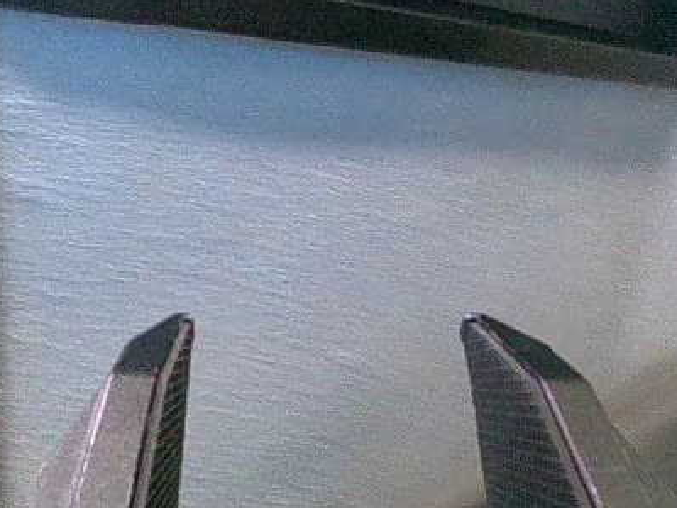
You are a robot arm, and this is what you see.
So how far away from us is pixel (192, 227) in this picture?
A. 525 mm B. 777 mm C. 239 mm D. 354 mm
D. 354 mm
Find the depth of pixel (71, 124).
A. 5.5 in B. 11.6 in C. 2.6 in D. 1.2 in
B. 11.6 in
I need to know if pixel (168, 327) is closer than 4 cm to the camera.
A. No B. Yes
A. No
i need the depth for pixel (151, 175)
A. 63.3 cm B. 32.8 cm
B. 32.8 cm
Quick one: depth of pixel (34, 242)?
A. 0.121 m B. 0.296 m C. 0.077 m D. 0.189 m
B. 0.296 m
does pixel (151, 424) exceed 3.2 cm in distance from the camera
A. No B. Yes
B. Yes
